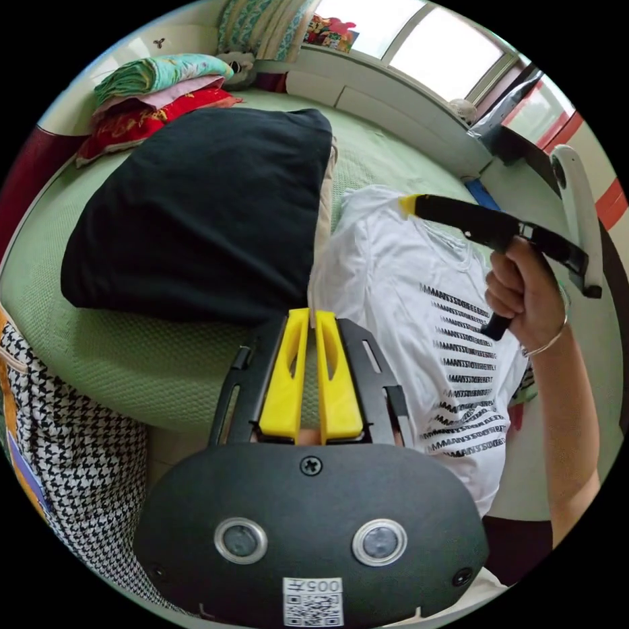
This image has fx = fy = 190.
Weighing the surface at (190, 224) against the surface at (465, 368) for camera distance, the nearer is the surface at (190, 224).
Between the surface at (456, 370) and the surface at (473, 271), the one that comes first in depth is the surface at (456, 370).
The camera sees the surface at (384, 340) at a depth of 21.2 cm.
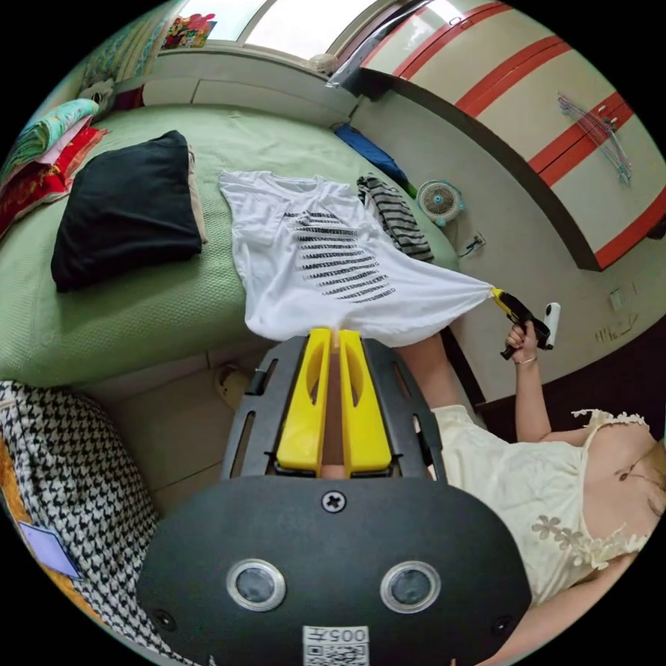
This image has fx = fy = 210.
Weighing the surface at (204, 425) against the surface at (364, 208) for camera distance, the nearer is the surface at (204, 425).
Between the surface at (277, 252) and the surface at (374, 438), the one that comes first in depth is the surface at (374, 438).
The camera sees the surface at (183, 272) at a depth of 28.6 cm.
